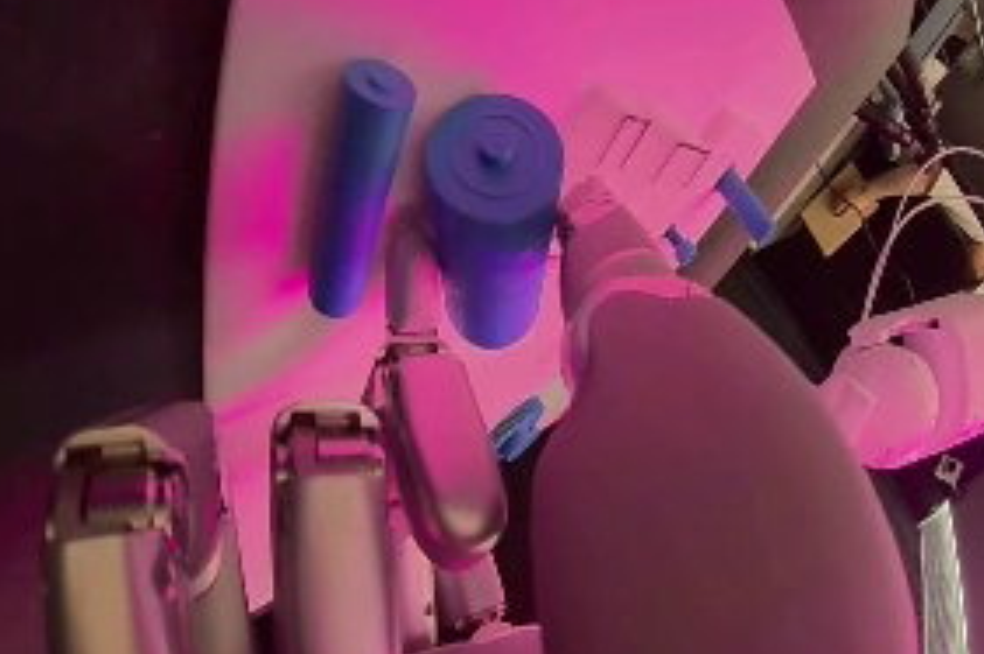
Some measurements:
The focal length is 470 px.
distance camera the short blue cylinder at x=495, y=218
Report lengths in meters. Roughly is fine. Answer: ~0.11 meters
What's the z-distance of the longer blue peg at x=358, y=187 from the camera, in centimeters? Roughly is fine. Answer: ~9 centimeters
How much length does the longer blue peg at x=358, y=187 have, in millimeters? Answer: ~50 millimeters
